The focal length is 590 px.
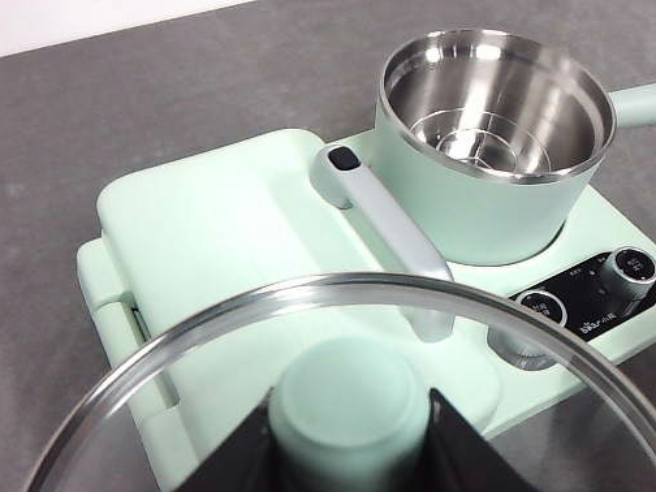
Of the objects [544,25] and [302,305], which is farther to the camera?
[544,25]

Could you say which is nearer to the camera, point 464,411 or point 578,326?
point 464,411

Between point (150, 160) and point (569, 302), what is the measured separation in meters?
0.372

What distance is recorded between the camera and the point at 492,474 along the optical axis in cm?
8.4

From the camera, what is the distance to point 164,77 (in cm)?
62.1

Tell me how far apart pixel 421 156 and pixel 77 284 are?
0.273 m

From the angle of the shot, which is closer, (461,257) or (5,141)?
(461,257)

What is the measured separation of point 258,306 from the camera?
184 millimetres

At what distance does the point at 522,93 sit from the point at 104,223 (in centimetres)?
30.8

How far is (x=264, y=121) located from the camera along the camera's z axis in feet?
1.919

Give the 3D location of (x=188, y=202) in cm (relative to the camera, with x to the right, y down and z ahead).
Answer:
(-9.1, -2.8, 39.2)

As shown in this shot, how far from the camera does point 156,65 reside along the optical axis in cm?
63.3

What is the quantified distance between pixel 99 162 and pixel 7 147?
0.083 m

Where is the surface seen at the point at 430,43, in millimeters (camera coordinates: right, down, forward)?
(73, -145, 428)

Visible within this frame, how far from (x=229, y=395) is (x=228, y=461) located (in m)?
0.202

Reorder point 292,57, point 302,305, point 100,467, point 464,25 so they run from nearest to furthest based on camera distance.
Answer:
1. point 100,467
2. point 302,305
3. point 292,57
4. point 464,25

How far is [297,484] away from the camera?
0.103 m

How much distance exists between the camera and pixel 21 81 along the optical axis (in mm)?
605

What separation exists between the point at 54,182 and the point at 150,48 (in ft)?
0.692

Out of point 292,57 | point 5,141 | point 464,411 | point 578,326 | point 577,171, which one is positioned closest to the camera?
point 464,411

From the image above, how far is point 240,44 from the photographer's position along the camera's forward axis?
2.190 ft

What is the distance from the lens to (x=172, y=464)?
0.285 meters

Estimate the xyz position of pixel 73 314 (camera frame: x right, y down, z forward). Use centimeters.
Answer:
(-18.4, 5.0, 43.5)
